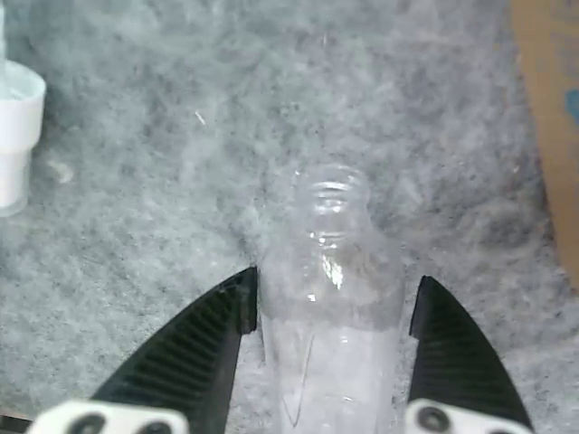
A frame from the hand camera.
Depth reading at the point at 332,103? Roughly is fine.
Approx. 11 cm

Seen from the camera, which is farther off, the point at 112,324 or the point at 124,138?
The point at 112,324

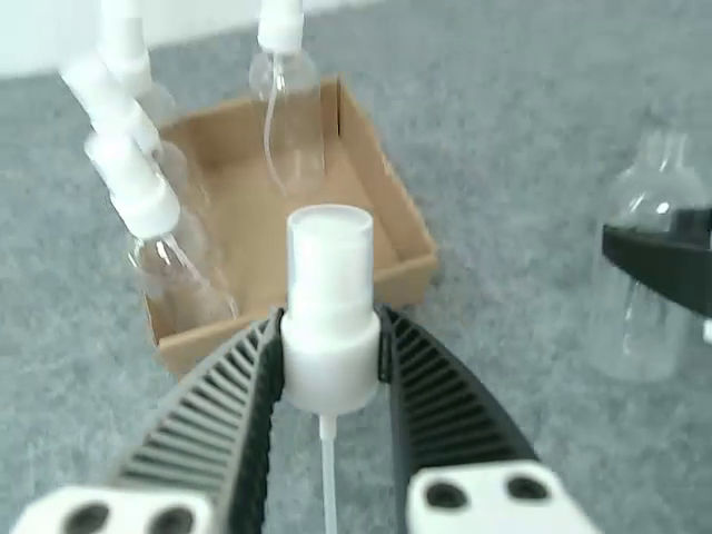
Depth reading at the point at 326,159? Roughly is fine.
Approx. 39 cm

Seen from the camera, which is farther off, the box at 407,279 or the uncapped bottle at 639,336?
The box

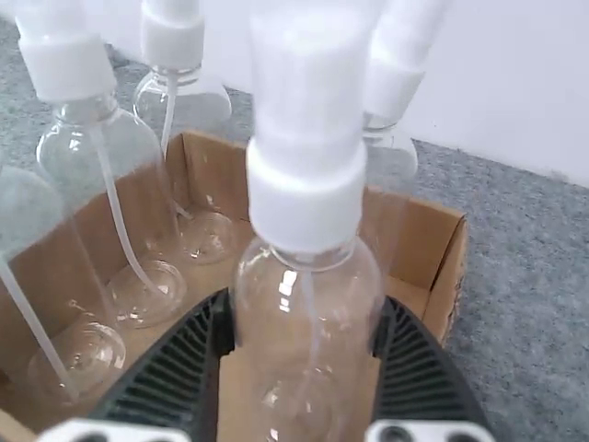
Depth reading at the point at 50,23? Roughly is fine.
Approx. 12 cm

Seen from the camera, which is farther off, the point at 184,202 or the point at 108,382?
The point at 184,202

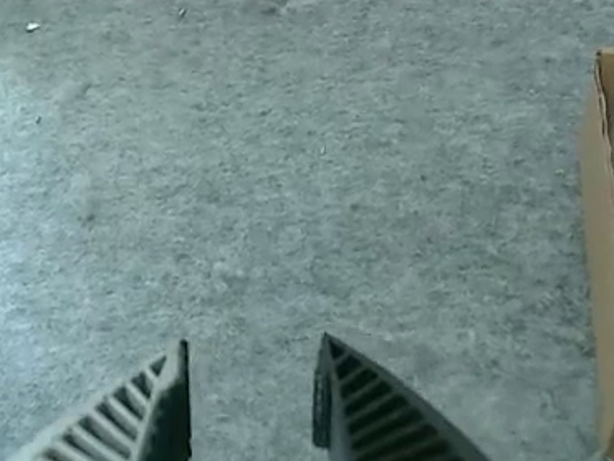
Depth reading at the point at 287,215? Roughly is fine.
Approx. 34 cm

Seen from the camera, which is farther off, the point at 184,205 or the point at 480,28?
The point at 480,28

